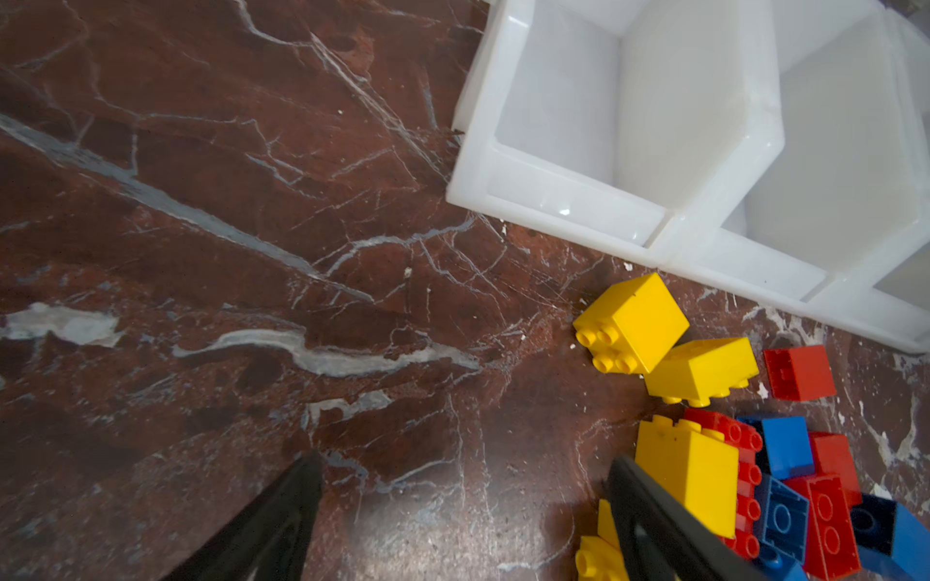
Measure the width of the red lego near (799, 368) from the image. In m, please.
About 0.040 meters.
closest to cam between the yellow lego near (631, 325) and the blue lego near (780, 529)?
Pretty sure it's the yellow lego.
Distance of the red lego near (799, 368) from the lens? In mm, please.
Somewhere near 215 millimeters.
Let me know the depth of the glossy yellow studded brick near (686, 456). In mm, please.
It's about 157 millimeters away.
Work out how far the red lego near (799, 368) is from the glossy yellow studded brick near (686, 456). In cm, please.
Around 13.1 centimeters.
